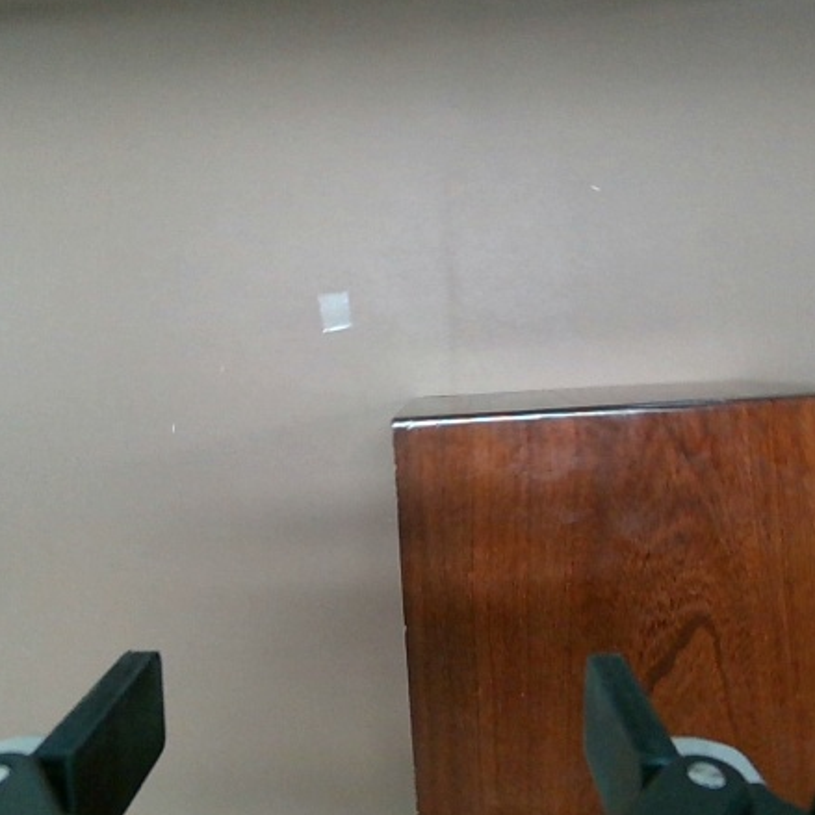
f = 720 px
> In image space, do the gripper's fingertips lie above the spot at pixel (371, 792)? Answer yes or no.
yes
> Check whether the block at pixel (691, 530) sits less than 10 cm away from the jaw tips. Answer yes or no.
no
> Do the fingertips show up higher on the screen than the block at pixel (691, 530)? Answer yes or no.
no
